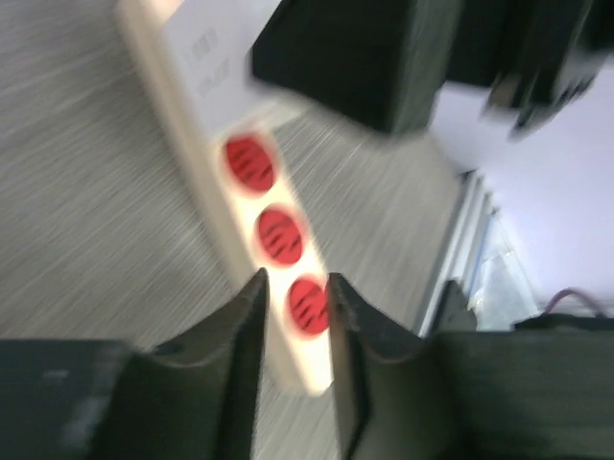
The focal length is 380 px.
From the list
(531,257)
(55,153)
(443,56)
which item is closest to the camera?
(443,56)

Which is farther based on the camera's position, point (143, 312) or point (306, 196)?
point (306, 196)

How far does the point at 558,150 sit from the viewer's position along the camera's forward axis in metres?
0.467

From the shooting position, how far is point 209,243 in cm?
21.7

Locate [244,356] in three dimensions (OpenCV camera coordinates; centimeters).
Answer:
(-1.4, 2.7, 8.1)

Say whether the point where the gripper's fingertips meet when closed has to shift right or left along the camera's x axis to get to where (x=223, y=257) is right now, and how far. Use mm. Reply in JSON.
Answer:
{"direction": "left", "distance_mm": 46}

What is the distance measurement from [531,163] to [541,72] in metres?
0.469

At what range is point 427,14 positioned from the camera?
0.261ft

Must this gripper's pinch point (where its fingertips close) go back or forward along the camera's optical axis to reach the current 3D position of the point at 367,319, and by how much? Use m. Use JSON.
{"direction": "back", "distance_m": 0.056}

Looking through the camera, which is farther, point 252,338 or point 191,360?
point 252,338

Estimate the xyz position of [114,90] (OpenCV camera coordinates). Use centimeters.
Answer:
(-10.1, -7.4, 19.4)

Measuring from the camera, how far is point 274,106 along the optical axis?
175mm

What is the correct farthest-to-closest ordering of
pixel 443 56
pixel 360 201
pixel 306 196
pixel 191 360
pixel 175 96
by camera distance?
pixel 360 201 → pixel 306 196 → pixel 175 96 → pixel 443 56 → pixel 191 360

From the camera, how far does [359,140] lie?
0.346m

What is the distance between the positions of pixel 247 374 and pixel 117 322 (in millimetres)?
116

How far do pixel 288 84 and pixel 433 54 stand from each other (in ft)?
0.174

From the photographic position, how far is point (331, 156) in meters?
0.312

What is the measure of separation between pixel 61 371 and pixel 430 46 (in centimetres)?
9.1

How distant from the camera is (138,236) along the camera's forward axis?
0.189m

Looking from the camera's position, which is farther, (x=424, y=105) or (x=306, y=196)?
(x=306, y=196)

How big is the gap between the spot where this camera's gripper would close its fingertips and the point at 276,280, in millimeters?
62

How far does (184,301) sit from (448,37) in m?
0.170

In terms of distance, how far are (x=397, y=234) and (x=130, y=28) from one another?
266 millimetres

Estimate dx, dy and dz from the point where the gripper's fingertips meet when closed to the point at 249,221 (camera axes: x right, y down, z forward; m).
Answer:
(-0.028, -0.024, 0.055)

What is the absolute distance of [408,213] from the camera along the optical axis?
1.255 feet

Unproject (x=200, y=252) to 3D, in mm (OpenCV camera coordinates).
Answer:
(-60, 11, 211)

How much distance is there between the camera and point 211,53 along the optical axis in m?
0.171
